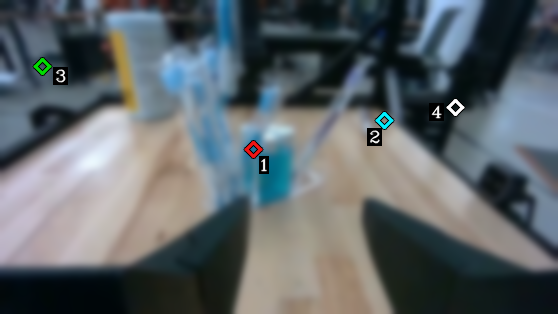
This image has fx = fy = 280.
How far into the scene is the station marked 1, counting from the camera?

~0.35 m

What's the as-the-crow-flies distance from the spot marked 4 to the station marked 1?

~0.78 m

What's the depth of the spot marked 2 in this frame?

~0.69 m

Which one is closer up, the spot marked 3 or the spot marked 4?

the spot marked 4

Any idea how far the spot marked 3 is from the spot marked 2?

~4.79 m

